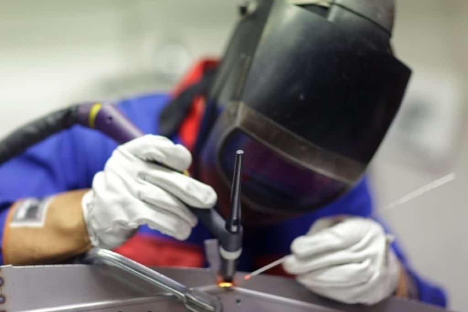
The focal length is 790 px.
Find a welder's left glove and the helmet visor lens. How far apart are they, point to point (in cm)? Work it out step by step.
Welder's left glove: at (345, 260), depth ≈ 78.0 cm
Helmet visor lens: at (276, 177), depth ≈ 82.9 cm
Gap across the image ≈ 10.4 cm
Depth gap = 82.9 - 78.0 = 4.9 cm
Total distance = √(gap across the image² + depth gap²) = √(10.4² + 4.9²) = 11.5 cm
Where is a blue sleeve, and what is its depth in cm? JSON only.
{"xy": [418, 282], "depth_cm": 96.9}
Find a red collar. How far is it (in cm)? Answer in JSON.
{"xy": [197, 102], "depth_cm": 105.1}
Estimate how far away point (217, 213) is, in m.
0.740
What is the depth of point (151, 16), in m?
1.398
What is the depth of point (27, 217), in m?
0.806
